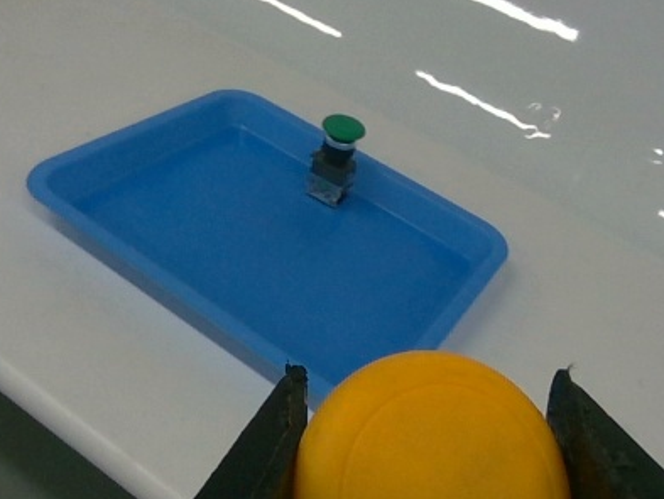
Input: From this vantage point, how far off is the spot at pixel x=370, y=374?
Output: The spot at pixel x=370, y=374 appears at a camera distance of 9.1 cm.
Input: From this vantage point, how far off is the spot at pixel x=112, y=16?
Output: The spot at pixel x=112, y=16 appears at a camera distance of 82.2 cm.
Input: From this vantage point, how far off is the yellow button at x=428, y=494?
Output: The yellow button at x=428, y=494 appears at a camera distance of 8.1 cm.
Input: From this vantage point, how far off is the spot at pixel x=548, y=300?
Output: The spot at pixel x=548, y=300 appears at a camera distance of 58.3 cm.
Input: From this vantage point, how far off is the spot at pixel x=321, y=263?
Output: The spot at pixel x=321, y=263 appears at a camera distance of 55.1 cm.
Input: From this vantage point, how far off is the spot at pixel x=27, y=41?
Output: The spot at pixel x=27, y=41 appears at a camera distance of 73.1 cm.
